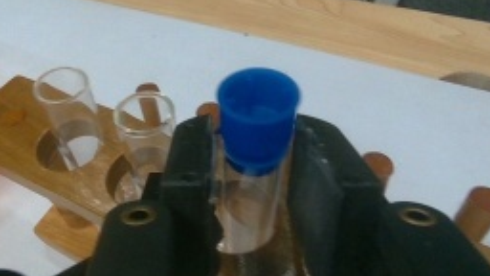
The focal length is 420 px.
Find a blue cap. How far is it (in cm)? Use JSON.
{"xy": [259, 92], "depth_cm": 7.2}
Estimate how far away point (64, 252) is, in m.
0.194
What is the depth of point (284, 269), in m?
0.088
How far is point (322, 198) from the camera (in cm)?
7.7
